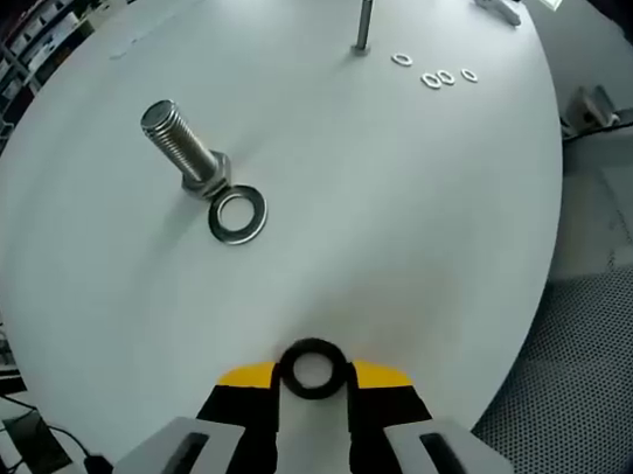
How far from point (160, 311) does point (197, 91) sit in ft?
0.58

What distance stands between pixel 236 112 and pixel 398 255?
0.15 meters

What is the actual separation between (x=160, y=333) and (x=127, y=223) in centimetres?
8.2

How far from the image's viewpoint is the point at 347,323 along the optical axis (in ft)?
0.41

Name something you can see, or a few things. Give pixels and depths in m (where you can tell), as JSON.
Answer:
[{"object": "thin stud", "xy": [364, 25]}, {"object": "large steel washer", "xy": [238, 215], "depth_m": 0.140}, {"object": "large threaded stud", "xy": [185, 145], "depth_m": 0.099}, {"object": "dark ring-shaped washer", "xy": [313, 368]}, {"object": "white table", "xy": [411, 203], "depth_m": 0.142}]

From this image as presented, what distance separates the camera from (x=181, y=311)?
0.413 feet

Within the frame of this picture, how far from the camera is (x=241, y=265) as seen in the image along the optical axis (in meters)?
0.13

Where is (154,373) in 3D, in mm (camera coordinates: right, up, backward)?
(-104, -85, -115)

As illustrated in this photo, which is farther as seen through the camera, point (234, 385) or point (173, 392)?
point (173, 392)

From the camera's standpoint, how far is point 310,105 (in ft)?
0.53

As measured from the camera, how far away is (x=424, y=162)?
0.490 ft

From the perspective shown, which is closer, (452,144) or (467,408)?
(467,408)

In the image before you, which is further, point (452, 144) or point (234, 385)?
point (452, 144)

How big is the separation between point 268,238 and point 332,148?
69 millimetres

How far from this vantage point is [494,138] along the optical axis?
159 millimetres

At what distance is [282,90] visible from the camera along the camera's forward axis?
6.49 inches

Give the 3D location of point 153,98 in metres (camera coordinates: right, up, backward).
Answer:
(-0.152, 0.135, -0.170)

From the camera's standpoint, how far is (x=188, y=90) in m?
0.17
